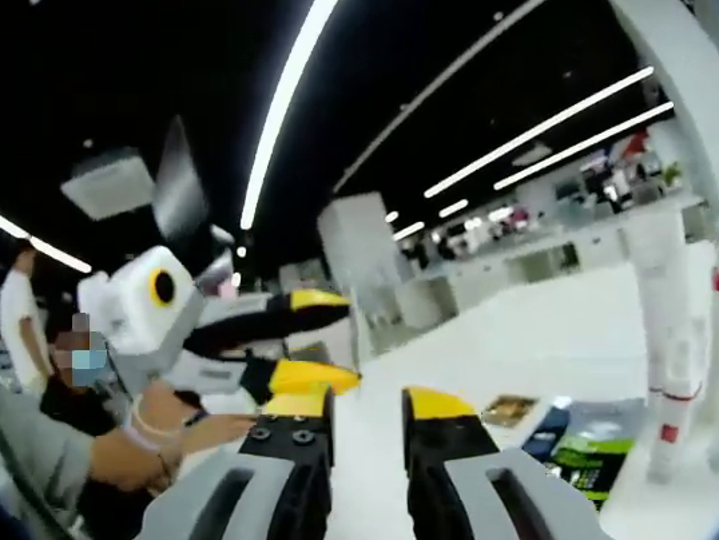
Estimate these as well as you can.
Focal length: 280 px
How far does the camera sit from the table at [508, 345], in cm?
52.6 centimetres
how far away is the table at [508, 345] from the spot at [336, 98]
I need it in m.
2.971 metres
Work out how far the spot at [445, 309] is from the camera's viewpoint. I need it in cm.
372.5 centimetres
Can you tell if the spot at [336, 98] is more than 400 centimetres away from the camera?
Nope
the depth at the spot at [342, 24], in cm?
168.3 centimetres
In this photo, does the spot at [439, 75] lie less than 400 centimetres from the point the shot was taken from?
Yep
